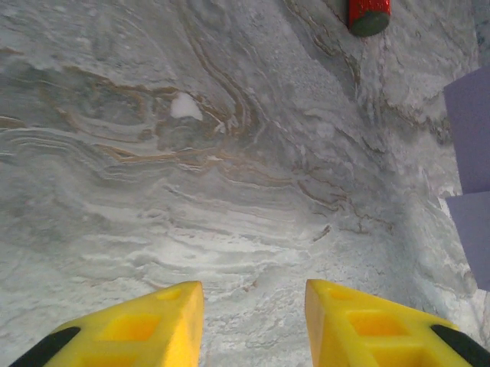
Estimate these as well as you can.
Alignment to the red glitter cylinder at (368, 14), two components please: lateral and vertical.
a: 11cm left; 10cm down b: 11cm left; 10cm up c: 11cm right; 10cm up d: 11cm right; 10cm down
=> c
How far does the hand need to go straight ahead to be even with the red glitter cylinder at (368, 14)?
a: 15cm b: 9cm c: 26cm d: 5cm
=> c
